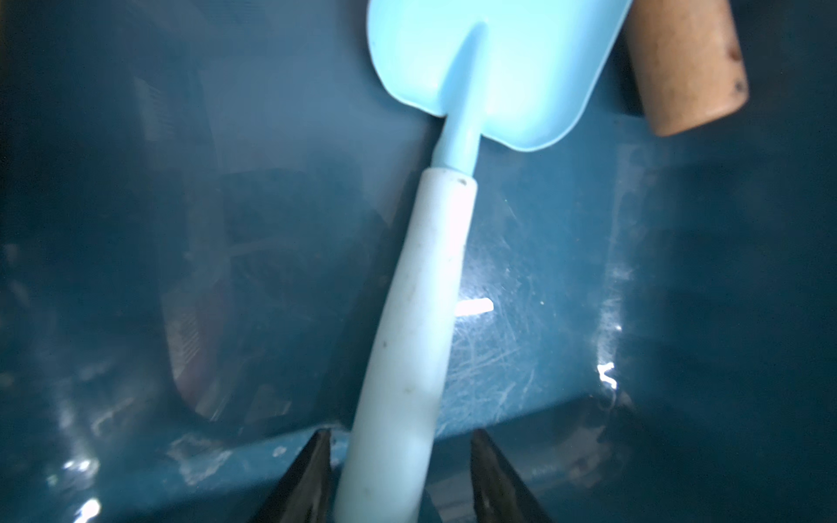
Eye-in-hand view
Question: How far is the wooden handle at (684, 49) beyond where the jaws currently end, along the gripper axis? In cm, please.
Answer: about 4.0 cm

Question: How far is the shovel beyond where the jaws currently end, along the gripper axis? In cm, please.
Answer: about 4.6 cm

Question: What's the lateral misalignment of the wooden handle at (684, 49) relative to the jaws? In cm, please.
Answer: right 8.3 cm

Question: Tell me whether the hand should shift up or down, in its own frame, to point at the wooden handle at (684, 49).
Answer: up

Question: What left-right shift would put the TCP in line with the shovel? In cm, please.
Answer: right 2.9 cm

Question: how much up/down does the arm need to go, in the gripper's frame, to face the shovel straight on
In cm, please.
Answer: up 9.7 cm

